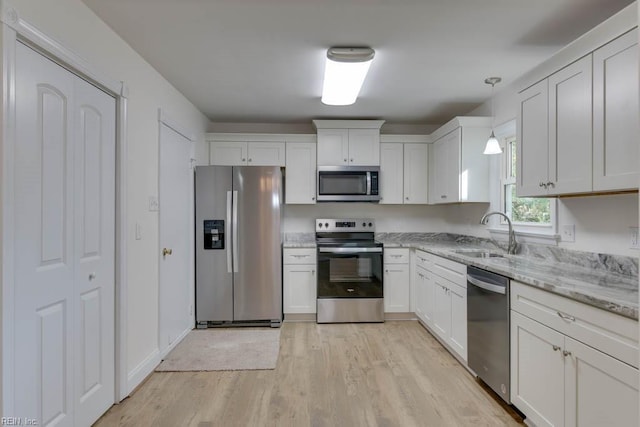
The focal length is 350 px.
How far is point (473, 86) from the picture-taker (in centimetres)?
318

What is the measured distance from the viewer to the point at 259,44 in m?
2.36

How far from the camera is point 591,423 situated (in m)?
1.51

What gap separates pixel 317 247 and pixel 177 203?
5.00ft

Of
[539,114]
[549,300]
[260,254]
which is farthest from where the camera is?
[260,254]

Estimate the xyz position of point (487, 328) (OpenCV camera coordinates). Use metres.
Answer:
(1.13, 0.77, 2.36)

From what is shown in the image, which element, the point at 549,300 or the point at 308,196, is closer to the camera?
the point at 549,300

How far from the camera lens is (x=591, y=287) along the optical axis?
1.67 metres

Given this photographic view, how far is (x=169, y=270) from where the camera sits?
3074mm

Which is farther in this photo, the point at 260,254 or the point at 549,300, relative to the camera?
the point at 260,254

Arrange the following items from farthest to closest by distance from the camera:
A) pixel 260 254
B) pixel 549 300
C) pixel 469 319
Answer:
pixel 260 254, pixel 469 319, pixel 549 300

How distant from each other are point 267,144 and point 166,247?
1.78 metres

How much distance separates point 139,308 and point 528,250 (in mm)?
3038

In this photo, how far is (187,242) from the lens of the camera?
355 cm

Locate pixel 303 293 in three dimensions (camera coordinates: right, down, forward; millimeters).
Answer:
(-186, 903, 3957)

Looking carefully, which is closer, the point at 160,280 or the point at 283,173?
the point at 160,280

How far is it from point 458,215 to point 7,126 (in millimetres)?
4086

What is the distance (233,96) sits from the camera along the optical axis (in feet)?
11.2

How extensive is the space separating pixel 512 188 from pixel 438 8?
202 cm

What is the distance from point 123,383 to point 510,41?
340 cm

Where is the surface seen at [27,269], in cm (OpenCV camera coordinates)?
(-128, 25, 154)

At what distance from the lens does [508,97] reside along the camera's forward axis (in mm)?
3203

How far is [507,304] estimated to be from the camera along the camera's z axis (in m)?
2.13
